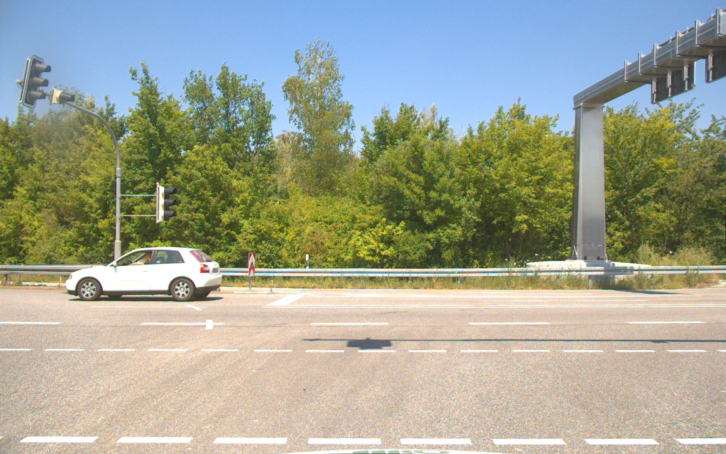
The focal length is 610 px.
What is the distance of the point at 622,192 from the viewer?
1231 inches

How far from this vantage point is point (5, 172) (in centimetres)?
3845

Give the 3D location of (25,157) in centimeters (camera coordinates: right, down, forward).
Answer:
(-2328, -424, 4143)

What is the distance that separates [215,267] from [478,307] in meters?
7.02

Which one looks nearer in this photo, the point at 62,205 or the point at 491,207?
the point at 491,207

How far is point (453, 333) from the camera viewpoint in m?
9.77

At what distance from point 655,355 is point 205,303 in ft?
36.4

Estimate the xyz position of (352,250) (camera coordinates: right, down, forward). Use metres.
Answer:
(-0.76, 1.17, 27.69)

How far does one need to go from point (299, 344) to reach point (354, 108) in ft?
104

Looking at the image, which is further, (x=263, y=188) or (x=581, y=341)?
(x=263, y=188)

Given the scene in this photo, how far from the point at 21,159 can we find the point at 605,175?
36858 millimetres

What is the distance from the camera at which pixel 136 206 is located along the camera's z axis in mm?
29715

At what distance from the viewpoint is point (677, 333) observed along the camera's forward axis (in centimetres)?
968

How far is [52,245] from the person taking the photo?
33571mm

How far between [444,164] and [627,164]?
1029 centimetres

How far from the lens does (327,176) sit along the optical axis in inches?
1537

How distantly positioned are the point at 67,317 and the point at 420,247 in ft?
54.8

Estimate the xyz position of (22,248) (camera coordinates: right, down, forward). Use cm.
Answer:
(-2074, 142, 3658)

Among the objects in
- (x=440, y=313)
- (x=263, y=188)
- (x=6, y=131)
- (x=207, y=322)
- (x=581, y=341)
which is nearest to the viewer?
(x=581, y=341)

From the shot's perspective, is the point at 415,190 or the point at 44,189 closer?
the point at 415,190

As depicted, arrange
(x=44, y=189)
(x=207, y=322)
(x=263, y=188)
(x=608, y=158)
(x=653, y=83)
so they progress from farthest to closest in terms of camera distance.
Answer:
(x=44, y=189), (x=608, y=158), (x=263, y=188), (x=653, y=83), (x=207, y=322)

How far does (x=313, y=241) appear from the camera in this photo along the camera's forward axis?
28.2 metres

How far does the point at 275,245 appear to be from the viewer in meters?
28.0
